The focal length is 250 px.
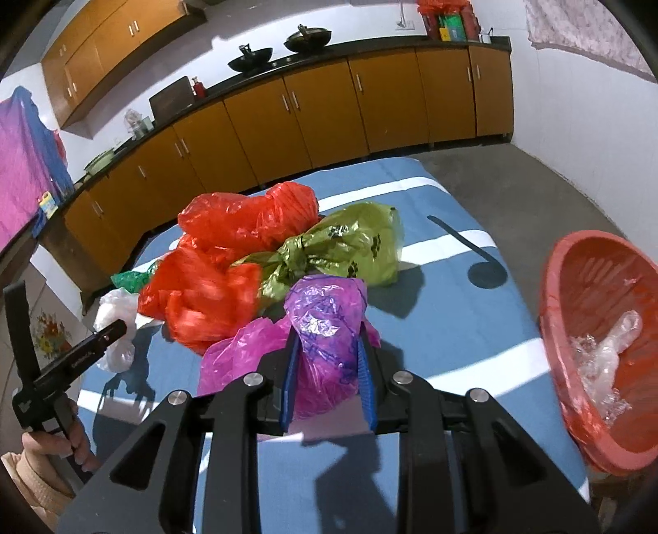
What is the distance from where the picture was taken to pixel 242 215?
23.4 cm

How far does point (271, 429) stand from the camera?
6.2 centimetres

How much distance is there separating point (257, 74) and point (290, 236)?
63.29 inches

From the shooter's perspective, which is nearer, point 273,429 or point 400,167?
point 273,429

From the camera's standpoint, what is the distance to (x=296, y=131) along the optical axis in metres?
1.342

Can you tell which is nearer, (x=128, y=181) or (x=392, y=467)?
(x=392, y=467)

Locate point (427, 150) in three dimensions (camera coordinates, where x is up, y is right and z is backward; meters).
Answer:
(0.785, 0.664, -1.497)

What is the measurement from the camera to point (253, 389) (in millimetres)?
69

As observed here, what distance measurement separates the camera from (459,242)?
0.221 meters

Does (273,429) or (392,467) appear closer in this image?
(273,429)

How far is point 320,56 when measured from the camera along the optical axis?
3.371 ft

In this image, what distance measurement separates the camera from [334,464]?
0.401ft

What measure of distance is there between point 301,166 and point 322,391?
5.164 feet

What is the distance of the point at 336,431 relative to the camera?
0.139 metres

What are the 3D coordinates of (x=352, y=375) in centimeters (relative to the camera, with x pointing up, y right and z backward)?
(-4.7, 1.0, -10.3)

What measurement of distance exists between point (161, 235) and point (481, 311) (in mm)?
559

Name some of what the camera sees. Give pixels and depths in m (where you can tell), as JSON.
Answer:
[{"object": "red basket", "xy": [576, 263]}, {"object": "magenta bag", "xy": [325, 329], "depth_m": 0.107}]

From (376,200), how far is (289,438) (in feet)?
0.893
